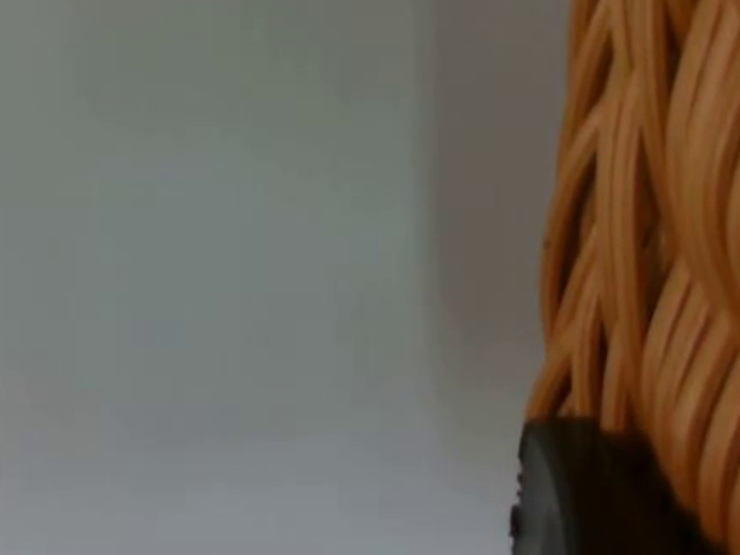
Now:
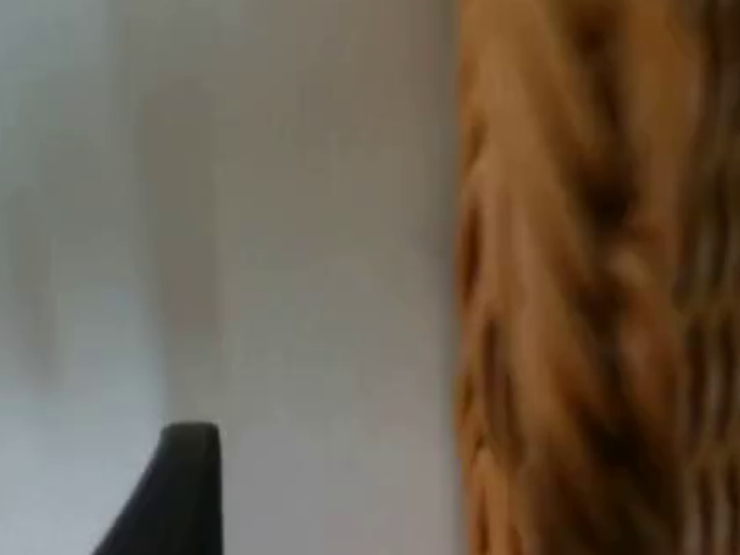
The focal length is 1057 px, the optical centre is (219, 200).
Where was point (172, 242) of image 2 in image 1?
out of view
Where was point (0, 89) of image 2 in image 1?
out of view
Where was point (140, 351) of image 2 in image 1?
out of view
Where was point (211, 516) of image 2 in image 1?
on the gripper
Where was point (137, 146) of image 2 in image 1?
out of view
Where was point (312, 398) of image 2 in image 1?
out of view
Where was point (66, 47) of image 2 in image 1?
out of view
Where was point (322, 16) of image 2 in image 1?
out of view
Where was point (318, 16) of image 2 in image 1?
out of view
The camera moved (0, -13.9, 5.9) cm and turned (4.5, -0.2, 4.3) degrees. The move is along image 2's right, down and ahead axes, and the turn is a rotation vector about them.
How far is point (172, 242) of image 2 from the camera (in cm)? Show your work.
In image 1: out of view, so can't triangulate
Estimated depth ~ 15.6 cm
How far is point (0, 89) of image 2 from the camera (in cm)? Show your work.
In image 1: out of view, so can't triangulate
Estimated depth ~ 14.3 cm
